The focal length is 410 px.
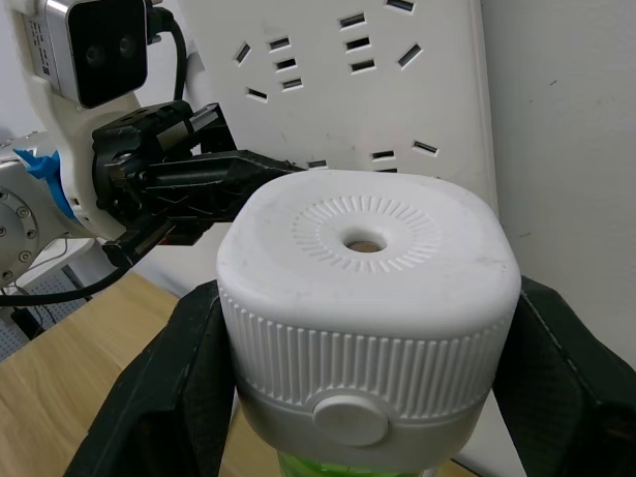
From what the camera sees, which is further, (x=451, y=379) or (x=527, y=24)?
(x=527, y=24)

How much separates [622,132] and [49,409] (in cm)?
53.2

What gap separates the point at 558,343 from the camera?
65 millimetres

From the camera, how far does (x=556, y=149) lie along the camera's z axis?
13.4cm

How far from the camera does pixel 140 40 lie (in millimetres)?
166

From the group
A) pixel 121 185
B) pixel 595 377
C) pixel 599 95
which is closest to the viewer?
pixel 595 377

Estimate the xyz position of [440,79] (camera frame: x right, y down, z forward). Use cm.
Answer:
(3.6, -4.7, 11.8)

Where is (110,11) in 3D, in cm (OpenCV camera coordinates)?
(-7.6, -8.3, 14.7)

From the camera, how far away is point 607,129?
0.400 feet

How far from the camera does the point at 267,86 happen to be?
137 mm

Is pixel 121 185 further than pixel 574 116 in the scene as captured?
Yes

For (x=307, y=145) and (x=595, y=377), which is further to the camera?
(x=307, y=145)

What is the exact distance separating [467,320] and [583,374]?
1.9 centimetres

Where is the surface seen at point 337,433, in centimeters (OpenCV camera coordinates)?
(0.4, 3.5, 7.2)

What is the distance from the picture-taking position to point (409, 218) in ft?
0.29

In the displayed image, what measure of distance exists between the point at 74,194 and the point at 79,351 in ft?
1.35

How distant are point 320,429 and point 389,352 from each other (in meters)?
0.02

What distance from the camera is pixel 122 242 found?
15.4 centimetres

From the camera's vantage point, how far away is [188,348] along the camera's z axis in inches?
2.66

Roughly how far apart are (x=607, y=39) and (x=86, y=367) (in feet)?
1.76

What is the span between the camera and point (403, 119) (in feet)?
0.42

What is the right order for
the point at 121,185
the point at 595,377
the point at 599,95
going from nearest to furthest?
the point at 595,377, the point at 599,95, the point at 121,185
